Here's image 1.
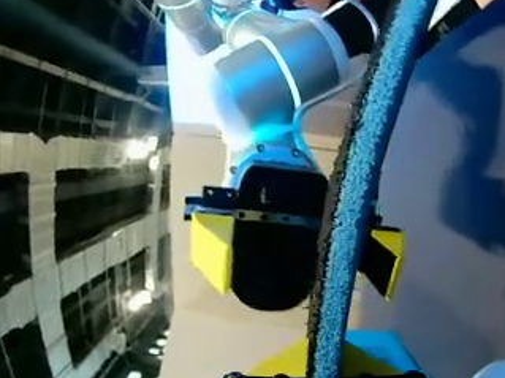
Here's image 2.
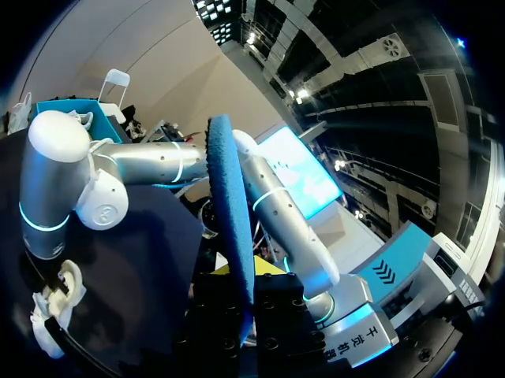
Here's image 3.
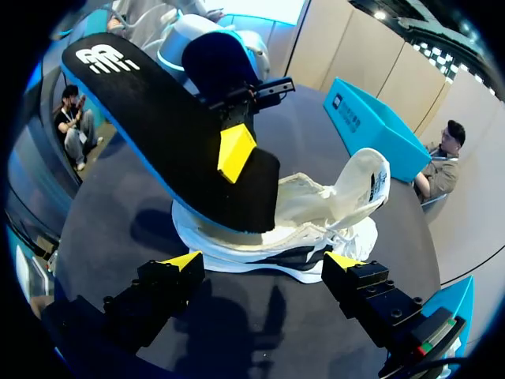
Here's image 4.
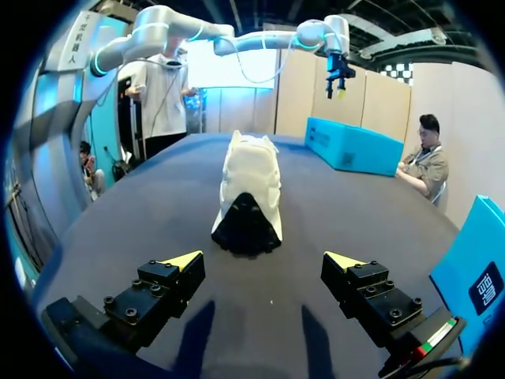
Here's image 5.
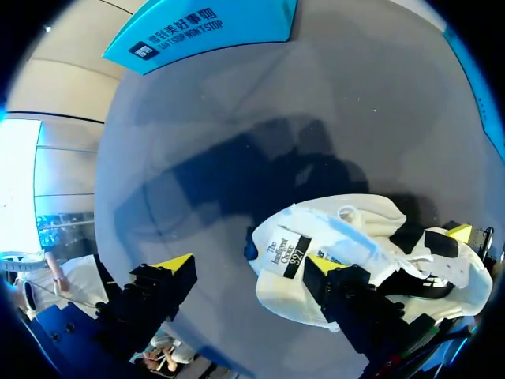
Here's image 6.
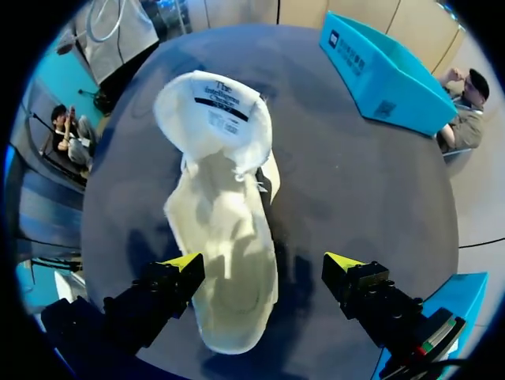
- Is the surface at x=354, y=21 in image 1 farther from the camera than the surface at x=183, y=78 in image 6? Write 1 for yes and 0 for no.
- 1
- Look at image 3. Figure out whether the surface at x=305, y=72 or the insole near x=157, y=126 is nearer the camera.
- the insole near x=157, y=126
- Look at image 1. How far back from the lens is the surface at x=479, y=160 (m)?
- approximately 0.41 m
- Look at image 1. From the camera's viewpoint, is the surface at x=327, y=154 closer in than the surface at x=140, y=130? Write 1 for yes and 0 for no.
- 1
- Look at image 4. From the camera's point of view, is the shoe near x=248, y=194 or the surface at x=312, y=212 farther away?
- the surface at x=312, y=212
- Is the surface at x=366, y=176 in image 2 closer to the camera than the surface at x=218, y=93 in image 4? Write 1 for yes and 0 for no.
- 0
